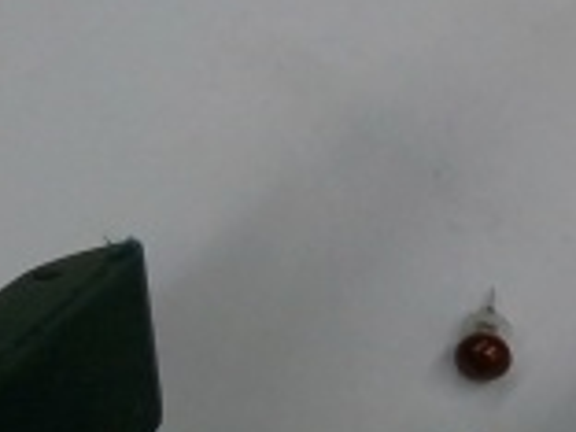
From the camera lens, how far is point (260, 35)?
0.710ft

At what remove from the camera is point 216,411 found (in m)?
0.173

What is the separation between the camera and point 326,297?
7.10 inches

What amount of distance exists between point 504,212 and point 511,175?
0.034ft

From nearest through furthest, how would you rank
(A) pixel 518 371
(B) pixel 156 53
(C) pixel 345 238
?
(A) pixel 518 371 < (C) pixel 345 238 < (B) pixel 156 53

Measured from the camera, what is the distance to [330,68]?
20.9cm

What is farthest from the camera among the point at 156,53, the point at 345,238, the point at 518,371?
the point at 156,53

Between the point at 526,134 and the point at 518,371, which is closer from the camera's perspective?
the point at 518,371

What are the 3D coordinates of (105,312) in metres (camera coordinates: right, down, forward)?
(-0.017, 0.009, 0.084)

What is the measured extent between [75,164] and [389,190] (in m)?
0.074

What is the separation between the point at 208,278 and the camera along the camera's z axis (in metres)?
0.187

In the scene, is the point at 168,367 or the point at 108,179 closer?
the point at 168,367

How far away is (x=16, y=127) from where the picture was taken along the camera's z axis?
21.3cm

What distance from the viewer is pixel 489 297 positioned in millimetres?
174

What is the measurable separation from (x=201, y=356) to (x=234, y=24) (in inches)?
3.55

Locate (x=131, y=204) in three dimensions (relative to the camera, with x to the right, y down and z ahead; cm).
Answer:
(-3.5, -0.2, 19.8)

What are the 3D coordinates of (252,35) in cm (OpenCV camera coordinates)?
(-0.8, -4.7, 21.7)

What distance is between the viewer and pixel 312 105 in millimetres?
204

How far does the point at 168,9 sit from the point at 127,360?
0.154 metres

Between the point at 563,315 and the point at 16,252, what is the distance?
0.123 m

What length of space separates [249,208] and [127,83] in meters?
0.049

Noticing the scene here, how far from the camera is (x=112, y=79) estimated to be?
216 mm

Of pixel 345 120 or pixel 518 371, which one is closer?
pixel 518 371
